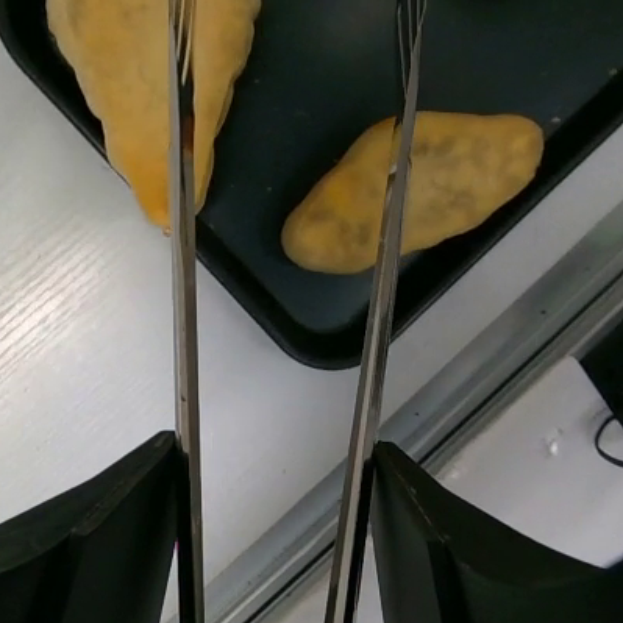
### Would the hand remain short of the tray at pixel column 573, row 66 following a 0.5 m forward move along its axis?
No.

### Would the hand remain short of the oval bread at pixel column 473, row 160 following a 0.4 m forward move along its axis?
No.

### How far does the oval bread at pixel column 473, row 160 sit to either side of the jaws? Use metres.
Right by 0.086 m.

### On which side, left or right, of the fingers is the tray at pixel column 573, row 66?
Right.

